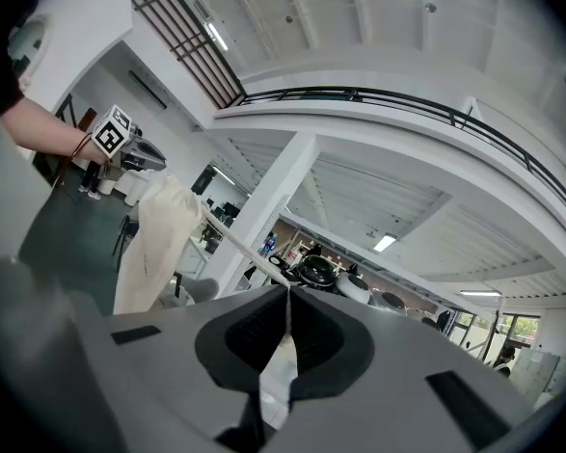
**depth check: the surface at (x=240, y=271) vs the surface at (x=161, y=141), which is farther**
surface at (x=161, y=141)

**Work out how far the surface at (x=301, y=189) is from the camera's viewpoint. I need it in meters. A rough figure will do. Leave out the unit.**
3.1

**what is distance between the surface at (x=161, y=141) and the surface at (x=372, y=109)
I need it in meters. A rough figure will do. Leave out the unit.**
4.2

**From where this photo was taken, how far away is the surface at (x=277, y=152), in meters? A rough figure will do. Leave out the unit.**
2.4

**how far away is the surface at (x=240, y=271) from the surface at (x=283, y=263)
I need it in meters. A rough figure will do. Leave out the unit.**
0.4

**How far into the scene is the surface at (x=319, y=173), counting from the camera, in meters? A rough figure will do. Leave out the unit.**
2.3

**Estimate the distance from the camera to the surface at (x=283, y=263). I need it in meters. A rough figure will do. Leave out the unit.**
1.1

